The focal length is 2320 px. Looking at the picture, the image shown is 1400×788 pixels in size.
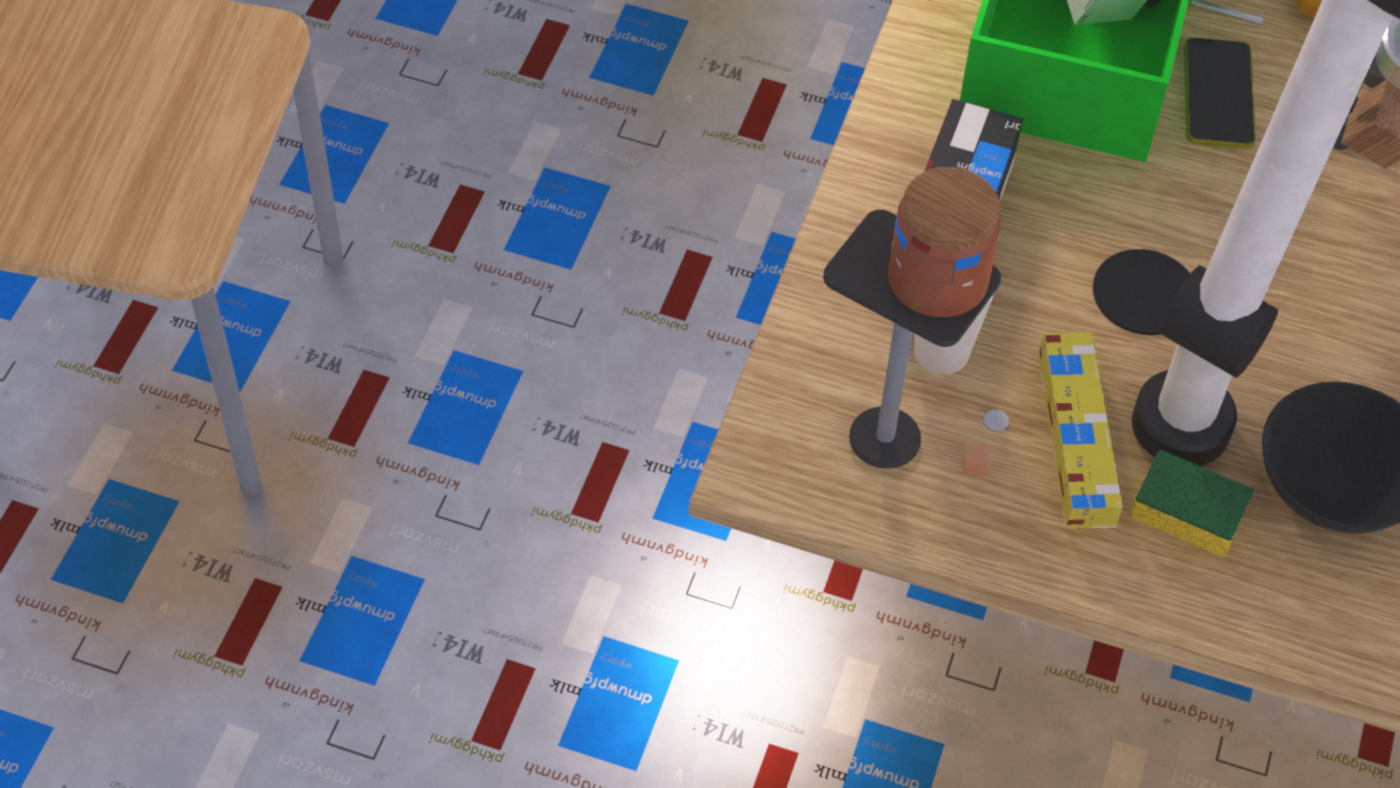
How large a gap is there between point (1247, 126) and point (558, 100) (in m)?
1.251

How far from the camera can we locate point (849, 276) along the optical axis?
196.6 centimetres

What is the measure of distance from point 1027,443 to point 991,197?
1.219 ft

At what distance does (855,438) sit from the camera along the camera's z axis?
2172mm

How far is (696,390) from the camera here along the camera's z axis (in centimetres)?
309.3

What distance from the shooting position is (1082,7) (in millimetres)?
2380

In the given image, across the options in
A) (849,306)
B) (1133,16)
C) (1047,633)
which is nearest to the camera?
(849,306)

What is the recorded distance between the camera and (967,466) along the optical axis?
2151 mm

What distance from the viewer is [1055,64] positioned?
2306mm

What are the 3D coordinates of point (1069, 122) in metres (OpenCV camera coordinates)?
(0.377, -0.277, 2.367)

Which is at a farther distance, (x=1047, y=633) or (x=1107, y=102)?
(x=1047, y=633)

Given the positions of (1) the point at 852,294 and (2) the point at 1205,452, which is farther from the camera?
(2) the point at 1205,452

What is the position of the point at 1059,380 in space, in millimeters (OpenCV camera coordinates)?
(338, -13, 2179)

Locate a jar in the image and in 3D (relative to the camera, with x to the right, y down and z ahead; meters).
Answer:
(944,242), at (0.196, -0.122, 1.860)

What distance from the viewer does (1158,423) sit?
2158mm

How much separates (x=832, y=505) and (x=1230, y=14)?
2.525ft

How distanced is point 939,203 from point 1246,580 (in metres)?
0.498

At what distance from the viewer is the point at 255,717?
9.205ft
